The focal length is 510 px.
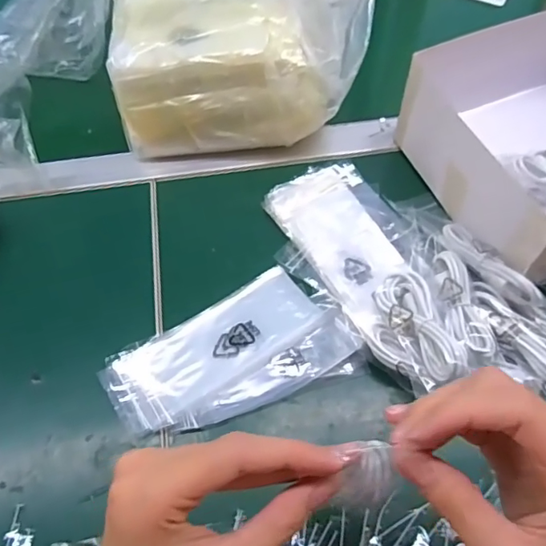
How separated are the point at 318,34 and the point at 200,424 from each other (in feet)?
1.15

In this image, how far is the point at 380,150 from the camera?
53.1cm

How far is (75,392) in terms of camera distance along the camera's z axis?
39.6 cm

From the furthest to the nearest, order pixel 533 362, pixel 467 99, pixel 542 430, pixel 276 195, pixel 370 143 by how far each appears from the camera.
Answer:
pixel 467 99 → pixel 370 143 → pixel 276 195 → pixel 533 362 → pixel 542 430

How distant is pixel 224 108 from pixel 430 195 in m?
0.21

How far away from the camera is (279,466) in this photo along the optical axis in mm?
202

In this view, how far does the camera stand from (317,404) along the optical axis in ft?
1.28

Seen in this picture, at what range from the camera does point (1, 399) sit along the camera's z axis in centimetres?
39.9

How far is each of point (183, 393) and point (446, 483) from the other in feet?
0.76

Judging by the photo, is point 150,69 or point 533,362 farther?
point 150,69

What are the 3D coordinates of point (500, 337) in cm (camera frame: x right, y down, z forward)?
(17.2, 5.0, 38.7)

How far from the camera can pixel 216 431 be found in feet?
1.25

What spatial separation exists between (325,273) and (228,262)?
8.8 cm

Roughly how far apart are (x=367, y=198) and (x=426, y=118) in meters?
0.08

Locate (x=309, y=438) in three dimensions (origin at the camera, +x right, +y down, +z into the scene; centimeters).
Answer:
(2.7, 12.4, 37.6)

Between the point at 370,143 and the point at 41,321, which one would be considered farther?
the point at 370,143

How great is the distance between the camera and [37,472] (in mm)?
372

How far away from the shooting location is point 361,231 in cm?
45.5

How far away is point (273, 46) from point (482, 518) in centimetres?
37.5

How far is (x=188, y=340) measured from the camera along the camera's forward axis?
0.42m

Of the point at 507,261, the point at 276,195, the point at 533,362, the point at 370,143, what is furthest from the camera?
the point at 370,143

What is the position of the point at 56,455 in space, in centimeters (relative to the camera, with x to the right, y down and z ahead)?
(-16.3, 13.8, 37.7)

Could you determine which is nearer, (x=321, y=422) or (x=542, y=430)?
(x=542, y=430)
